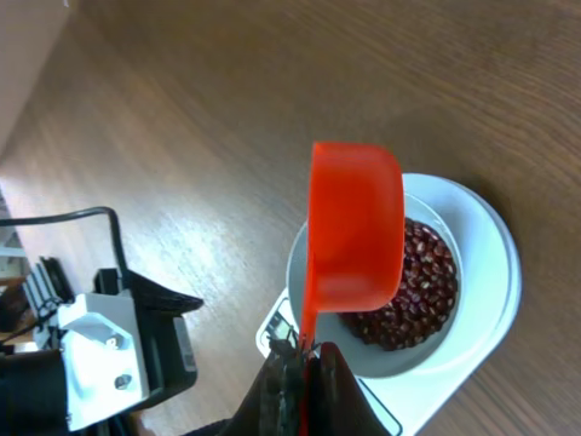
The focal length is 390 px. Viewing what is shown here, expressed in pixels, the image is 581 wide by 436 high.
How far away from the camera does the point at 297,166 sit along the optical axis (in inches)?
15.81

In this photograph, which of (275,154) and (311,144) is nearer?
(311,144)

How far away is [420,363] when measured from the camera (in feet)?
0.71

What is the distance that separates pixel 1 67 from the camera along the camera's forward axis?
30.71 inches

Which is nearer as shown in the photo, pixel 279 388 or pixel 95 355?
pixel 279 388

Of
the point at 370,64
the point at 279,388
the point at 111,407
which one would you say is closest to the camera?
the point at 279,388

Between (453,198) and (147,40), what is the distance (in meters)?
0.54

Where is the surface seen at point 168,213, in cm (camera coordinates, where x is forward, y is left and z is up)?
(50.8, 15.4, 0.5)

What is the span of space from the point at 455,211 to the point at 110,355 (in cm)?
22.7

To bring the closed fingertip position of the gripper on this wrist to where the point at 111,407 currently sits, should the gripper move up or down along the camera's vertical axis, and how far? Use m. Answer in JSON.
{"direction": "down", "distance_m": 0.059}

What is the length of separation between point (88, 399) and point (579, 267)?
0.31 m

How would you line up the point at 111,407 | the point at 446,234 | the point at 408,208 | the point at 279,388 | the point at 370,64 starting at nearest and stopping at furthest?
the point at 279,388, the point at 111,407, the point at 446,234, the point at 408,208, the point at 370,64

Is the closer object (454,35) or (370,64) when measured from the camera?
(454,35)

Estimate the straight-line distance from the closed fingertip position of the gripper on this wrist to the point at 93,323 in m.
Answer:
0.15

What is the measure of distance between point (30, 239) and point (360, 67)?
652 mm

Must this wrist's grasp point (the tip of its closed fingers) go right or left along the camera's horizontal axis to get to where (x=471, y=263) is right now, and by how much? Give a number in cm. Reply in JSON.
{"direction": "right", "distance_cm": 11.5}

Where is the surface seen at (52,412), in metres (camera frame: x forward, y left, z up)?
(0.223, 0.131, -0.107)

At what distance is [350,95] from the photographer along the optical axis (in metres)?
0.38

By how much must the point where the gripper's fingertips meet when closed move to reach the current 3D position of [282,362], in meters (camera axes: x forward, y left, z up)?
(-0.015, 0.007, 0.005)

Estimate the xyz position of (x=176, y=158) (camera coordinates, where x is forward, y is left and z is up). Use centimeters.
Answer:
(52.0, 14.8, 7.8)

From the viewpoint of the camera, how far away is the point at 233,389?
40.1cm

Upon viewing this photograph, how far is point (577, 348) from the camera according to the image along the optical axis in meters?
0.24

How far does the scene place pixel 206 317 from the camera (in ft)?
1.44

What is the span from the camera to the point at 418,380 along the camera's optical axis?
0.28m

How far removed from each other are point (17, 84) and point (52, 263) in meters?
0.42

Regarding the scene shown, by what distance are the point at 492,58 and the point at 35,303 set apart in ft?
2.27

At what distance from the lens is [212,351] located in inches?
16.75
